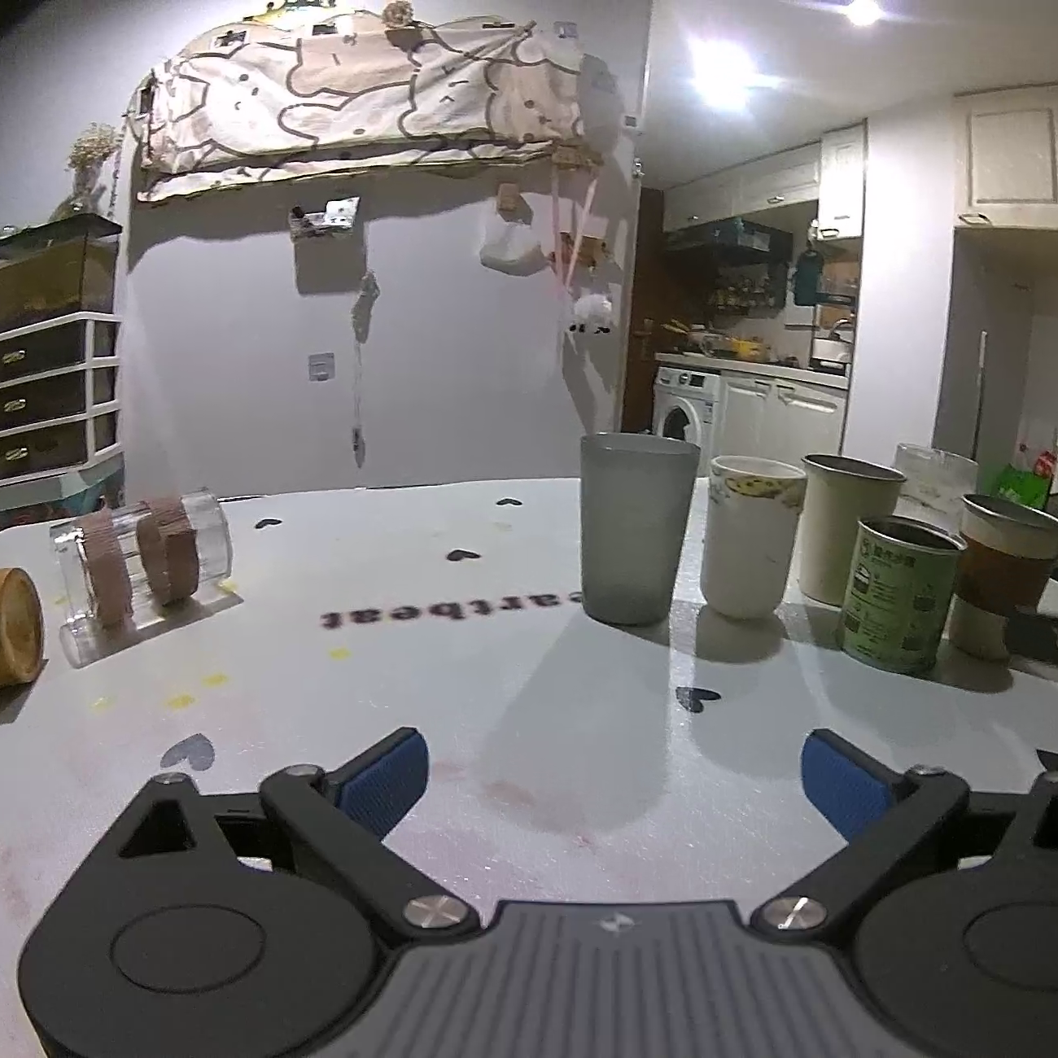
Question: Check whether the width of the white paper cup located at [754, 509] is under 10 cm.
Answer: Yes.

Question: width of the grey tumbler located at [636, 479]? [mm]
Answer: Approximately 64 mm.

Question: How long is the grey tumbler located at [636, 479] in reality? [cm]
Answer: Approximately 12.9 cm.

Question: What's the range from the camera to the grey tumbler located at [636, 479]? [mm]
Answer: Approximately 348 mm.

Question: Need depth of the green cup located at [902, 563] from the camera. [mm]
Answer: Approximately 330 mm.

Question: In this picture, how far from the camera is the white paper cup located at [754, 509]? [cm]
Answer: Approximately 36.9 cm.

